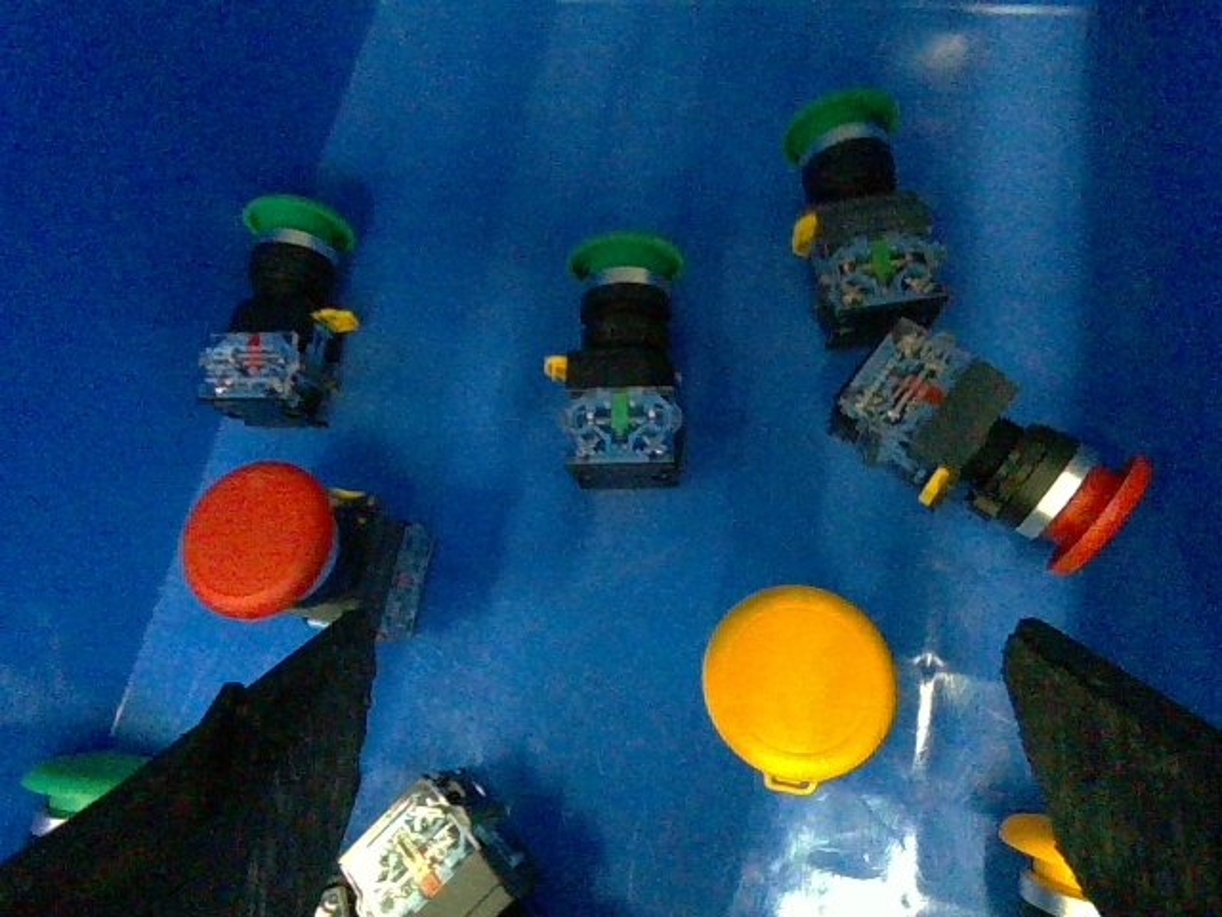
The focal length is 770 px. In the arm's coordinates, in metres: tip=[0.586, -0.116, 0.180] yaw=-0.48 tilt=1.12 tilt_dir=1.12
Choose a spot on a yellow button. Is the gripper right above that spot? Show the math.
Yellow button: pixel (799, 681)
Spot straight below the gripper: (661, 807)
Error right in the image ≈ 0.024 m
Error up in the image ≈ 0.008 m
Image right, in the arm's axes = (cos(yaw), sin(yaw)) = (cos(-0.48), sin(-0.48)) = (0.887, -0.462)
Image up, in the arm's axes = (-sin(yaw), cos(yaw)) = (0.462, 0.887)
Move = error right × image right + error up × image up = 0.024 × (0.887, -0.462) + 0.008 × (0.462, 0.887) = (0.025, -0.004) m
New position = tip + move = (0.586, -0.116) + (0.025, -0.004) = (0.611, -0.120) m
Distance to move = √(0.025² + (-0.004)²) = 0.025 m
Lined up (within 0.02 m)? 0.025 ≥ 0.02, so no
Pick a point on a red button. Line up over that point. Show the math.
Red button: pixel (256, 539)
Spot straight below the gripper: (661, 807)
Error right in the image ≈ -0.092 m
Error up in the image ≈ 0.044 m
Image right, in the arm's axes = (cos(yaw), sin(yaw)) = (cos(-0.48), sin(-0.48)) = (0.887, -0.462)
Image up, in the arm's axes = (-sin(yaw), cos(yaw)) = (0.462, 0.887)
Move = error right × image right + error up × image up = -0.092 × (0.887, -0.462) + 0.044 × (0.462, 0.887) = (-0.061, 0.082) m
New position = tip + move = (0.586, -0.116) + (-0.061, 0.082) = (0.525, -0.034) m
Distance to move = √((-0.061)² + 0.082²) = 0.102 m
Lined up before moving (within 0.02 m)? 0.102 ≥ 0.02, so no
